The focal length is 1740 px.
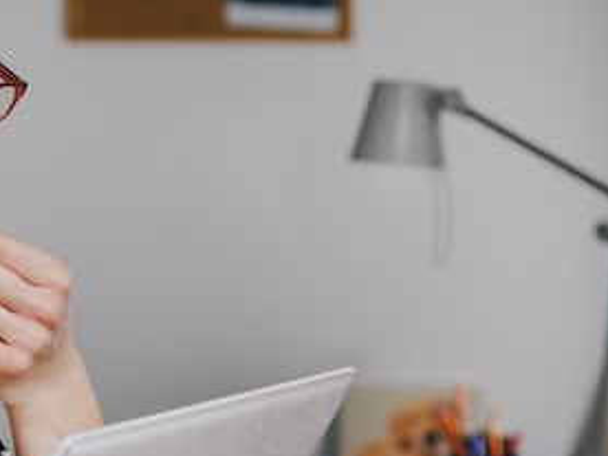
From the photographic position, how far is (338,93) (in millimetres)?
2308

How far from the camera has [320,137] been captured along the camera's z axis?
90.5 inches

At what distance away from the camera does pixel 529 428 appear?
7.61ft

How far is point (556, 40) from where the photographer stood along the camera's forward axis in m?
2.29

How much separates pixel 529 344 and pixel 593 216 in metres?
0.19

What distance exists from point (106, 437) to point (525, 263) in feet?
5.37

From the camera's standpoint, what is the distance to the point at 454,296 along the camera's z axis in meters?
2.32

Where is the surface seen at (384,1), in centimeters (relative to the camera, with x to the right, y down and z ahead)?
(10, -30, 230)

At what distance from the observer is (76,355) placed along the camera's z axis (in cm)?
93

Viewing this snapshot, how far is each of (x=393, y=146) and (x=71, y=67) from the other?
43cm

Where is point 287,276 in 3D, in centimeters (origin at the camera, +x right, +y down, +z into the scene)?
(-2, 6, 231)

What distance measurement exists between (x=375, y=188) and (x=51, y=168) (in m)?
0.43

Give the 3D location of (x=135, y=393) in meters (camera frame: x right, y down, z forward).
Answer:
(-0.23, 0.22, 2.36)

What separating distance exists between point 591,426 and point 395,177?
0.42 metres

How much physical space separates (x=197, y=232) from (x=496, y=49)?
0.45 metres

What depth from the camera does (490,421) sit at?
2.29 meters

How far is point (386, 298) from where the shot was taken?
233 centimetres

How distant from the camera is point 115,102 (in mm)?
2268
